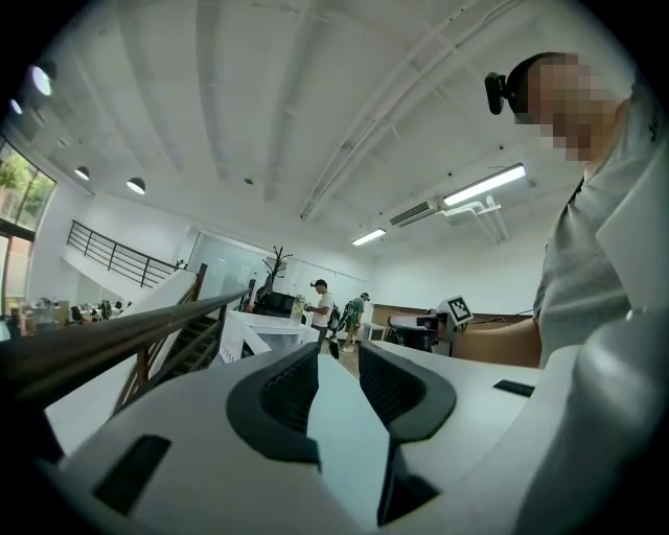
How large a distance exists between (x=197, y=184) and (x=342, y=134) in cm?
429.5

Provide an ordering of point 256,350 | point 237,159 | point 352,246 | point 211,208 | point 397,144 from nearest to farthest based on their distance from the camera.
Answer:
point 256,350, point 397,144, point 237,159, point 211,208, point 352,246

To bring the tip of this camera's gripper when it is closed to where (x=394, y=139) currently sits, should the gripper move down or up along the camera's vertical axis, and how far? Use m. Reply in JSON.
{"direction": "up", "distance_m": 1.839}

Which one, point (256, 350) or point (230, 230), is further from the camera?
point (230, 230)

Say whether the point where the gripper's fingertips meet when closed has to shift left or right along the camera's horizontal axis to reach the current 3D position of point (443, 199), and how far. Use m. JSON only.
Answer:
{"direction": "right", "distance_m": 1.507}

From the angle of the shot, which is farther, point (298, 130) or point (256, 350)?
point (298, 130)

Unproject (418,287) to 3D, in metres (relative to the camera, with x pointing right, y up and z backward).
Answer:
(2.072, -0.561, -3.700)

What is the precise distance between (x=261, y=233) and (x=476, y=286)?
17.101 ft

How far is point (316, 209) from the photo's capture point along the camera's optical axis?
12.785 ft

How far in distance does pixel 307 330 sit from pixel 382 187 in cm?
291.4

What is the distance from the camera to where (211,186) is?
3.530 m

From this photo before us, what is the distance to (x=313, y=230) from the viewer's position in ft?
15.575

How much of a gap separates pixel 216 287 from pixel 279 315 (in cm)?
448.4

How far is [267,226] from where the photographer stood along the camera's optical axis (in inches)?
166.13

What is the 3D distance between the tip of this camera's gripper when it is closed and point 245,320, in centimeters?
68.9

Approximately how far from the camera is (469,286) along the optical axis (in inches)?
99.16

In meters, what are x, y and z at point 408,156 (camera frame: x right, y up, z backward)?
(1.080, 1.651, -1.979)

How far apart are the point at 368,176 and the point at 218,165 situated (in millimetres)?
3626

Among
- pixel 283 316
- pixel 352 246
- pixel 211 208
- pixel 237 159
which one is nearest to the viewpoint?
pixel 283 316

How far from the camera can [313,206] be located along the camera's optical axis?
3768 millimetres

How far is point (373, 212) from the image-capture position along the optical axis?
3624mm

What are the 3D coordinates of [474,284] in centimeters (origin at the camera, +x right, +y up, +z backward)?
(262.6, -36.5, -244.6)

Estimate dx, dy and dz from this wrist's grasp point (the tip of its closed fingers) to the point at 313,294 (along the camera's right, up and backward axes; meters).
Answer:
(-0.701, -0.798, -4.522)

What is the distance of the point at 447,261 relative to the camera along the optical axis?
3100 mm

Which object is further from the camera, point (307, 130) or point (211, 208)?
point (211, 208)

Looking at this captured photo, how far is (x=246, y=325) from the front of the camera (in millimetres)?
552

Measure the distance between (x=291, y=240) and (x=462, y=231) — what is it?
434.6 cm
